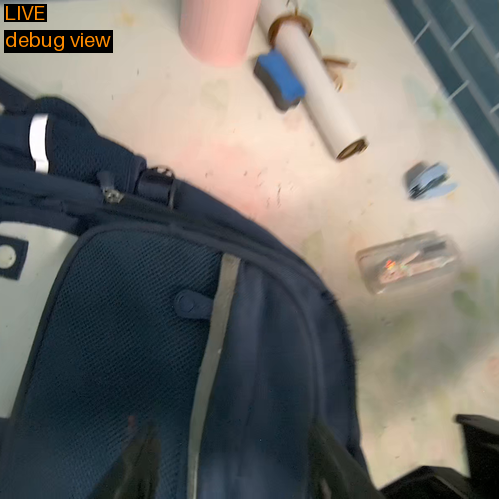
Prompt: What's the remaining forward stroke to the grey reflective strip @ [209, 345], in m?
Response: Around 0.082 m to go.

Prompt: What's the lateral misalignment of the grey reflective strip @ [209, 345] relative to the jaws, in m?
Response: About 0.012 m to the left.

